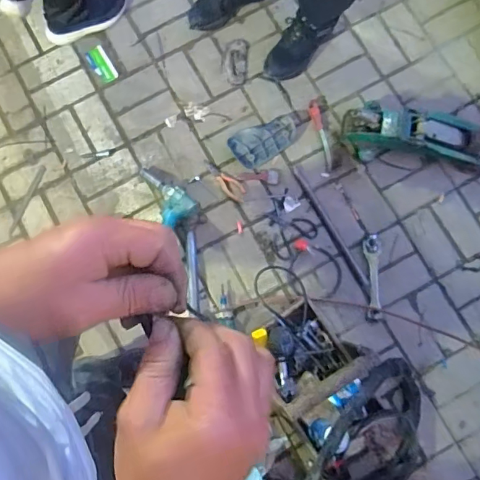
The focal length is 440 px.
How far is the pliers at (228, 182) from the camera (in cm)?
131.9
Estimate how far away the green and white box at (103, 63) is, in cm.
138.2
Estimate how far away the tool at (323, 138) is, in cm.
130.9
